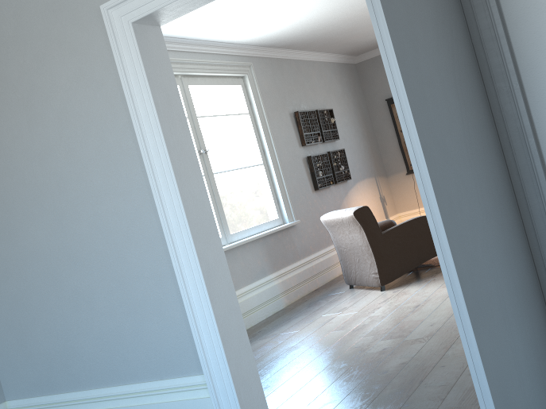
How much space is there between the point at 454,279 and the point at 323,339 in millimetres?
3196

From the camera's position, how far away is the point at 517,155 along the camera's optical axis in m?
2.57

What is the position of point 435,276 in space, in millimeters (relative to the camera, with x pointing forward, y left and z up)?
(6411, -1466, -654)

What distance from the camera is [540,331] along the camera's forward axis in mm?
2492

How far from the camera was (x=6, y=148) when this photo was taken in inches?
152

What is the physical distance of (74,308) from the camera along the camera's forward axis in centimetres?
378

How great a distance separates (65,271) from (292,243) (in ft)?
13.2

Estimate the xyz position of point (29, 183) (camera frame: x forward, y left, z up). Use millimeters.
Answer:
(3812, 1330, 117)

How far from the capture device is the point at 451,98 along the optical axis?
230 cm

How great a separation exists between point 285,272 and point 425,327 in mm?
2750

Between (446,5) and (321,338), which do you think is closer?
(446,5)

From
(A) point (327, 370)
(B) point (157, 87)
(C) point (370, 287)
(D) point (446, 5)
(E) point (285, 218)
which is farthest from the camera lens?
(E) point (285, 218)

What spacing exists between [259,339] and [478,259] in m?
3.79

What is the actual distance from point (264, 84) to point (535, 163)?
556 cm

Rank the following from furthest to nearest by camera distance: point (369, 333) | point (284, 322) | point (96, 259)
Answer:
1. point (284, 322)
2. point (369, 333)
3. point (96, 259)

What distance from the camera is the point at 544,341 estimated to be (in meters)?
2.50

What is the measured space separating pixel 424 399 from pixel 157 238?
1.47 meters

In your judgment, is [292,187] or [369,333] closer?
[369,333]

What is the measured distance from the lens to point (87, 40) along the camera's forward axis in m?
3.47

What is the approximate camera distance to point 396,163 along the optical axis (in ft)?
33.9

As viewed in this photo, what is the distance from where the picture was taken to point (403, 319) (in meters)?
5.04

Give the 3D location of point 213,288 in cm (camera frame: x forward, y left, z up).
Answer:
(337, 29, -40)

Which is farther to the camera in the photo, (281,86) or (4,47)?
(281,86)
